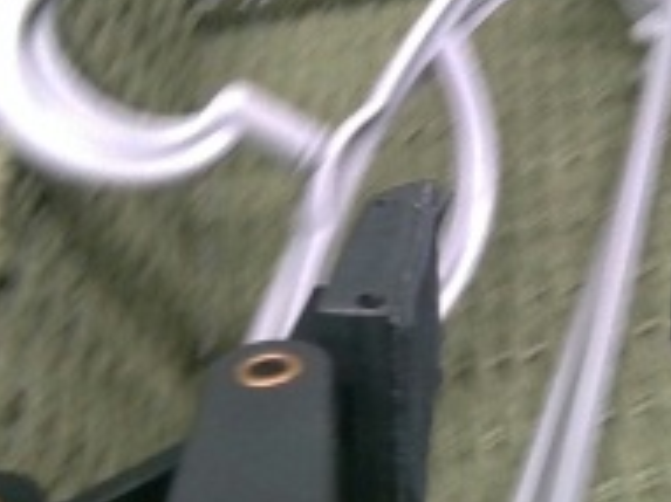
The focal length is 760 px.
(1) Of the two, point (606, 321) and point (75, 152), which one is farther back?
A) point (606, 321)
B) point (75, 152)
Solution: A)
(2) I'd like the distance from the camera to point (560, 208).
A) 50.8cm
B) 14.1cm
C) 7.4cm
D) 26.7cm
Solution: D)
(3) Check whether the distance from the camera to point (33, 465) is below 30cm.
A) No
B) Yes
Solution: B)
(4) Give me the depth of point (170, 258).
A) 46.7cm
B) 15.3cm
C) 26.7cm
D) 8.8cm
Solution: C)
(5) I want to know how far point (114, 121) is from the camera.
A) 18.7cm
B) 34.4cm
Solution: A)
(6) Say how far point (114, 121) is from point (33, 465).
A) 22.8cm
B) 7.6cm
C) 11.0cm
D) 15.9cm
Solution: B)
